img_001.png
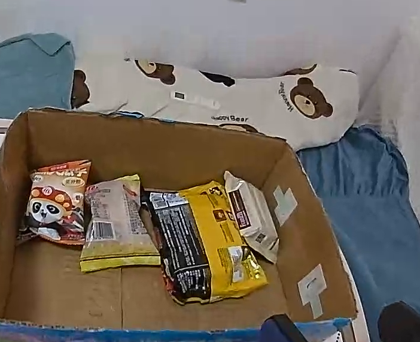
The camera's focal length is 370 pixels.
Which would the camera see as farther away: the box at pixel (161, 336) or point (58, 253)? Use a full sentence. Of the box at pixel (161, 336) and point (58, 253), the one with the larger depth is point (58, 253).
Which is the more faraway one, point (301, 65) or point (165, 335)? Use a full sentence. Of point (301, 65) and point (165, 335), the more distant from the viewpoint is point (301, 65).
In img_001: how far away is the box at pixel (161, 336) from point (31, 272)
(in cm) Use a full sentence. The actual distance between point (31, 272) and the box at pixel (161, 336) is close to 17.4 centimeters.
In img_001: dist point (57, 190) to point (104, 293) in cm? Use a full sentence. The real-world distance between point (57, 190) and point (104, 293) is approximately 12.4 centimeters.
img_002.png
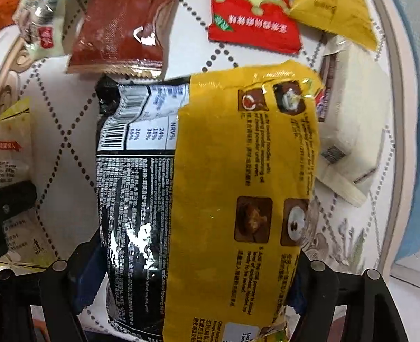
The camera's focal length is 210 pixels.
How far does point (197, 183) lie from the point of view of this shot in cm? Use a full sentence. The image puts point (197, 183) at a depth of 8.2 centimeters.
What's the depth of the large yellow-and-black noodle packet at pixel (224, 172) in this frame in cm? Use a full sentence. The camera sees the large yellow-and-black noodle packet at pixel (224, 172) at a depth of 8.0 centimeters.
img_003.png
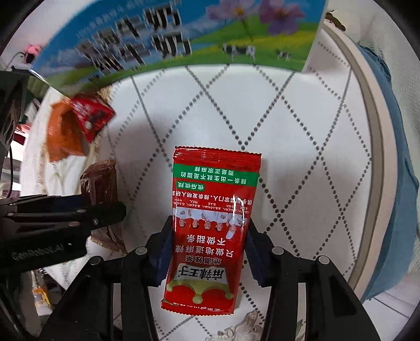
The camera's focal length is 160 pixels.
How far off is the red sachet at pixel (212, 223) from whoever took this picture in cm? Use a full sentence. The red sachet at pixel (212, 223) appears at a camera distance of 9.9 centimeters.
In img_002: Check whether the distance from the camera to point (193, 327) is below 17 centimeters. yes
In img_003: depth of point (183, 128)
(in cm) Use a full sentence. Point (183, 128) appears at a camera distance of 13.5 centimeters.
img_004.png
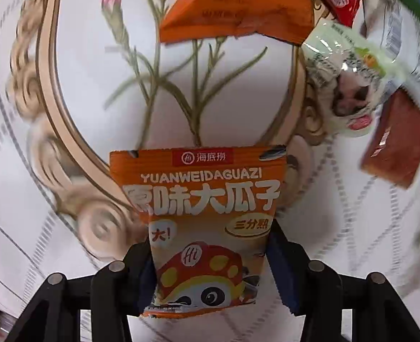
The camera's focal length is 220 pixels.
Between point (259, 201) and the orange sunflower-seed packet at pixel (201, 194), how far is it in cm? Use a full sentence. The orange sunflower-seed packet at pixel (201, 194) and point (259, 201) are 2.4 centimeters apart.
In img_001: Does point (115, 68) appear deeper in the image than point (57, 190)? yes
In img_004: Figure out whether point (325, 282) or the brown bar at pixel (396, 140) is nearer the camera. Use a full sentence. Comparing the brown bar at pixel (396, 140) and point (325, 282), the smaller distance from the camera belongs to point (325, 282).
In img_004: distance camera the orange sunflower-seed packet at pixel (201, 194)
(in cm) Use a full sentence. The orange sunflower-seed packet at pixel (201, 194) lies at roughly 8.4 centimeters from the camera.
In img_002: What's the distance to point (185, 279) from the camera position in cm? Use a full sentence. Point (185, 279) sits 7.5 centimeters from the camera.
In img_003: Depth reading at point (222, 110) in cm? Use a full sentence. The camera's distance to point (222, 110) comes out to 13.0 centimeters.
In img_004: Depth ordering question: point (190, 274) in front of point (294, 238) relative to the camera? yes
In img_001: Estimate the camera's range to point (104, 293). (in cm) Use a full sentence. The z-distance from the camera to point (104, 293) is 34.9 centimeters.
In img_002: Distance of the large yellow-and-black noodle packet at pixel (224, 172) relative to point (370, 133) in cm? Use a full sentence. Taking depth into account, point (370, 133) and the large yellow-and-black noodle packet at pixel (224, 172) are 11.7 centimeters apart.
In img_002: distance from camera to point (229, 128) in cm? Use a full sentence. In camera coordinates, point (229, 128) has a depth of 8.4 centimeters.
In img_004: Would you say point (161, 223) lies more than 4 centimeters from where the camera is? yes
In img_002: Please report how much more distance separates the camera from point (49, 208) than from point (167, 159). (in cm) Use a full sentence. Relative to point (167, 159), point (49, 208) is further back by 4.6 centimeters.
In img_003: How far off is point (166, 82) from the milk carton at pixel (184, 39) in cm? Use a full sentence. The Euclidean distance from the milk carton at pixel (184, 39) to point (166, 82) measures 5.0 centimeters.
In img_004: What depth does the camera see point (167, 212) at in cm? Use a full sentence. From where the picture was taken, point (167, 212) is about 8.4 centimeters away.
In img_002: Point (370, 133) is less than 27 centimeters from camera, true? yes
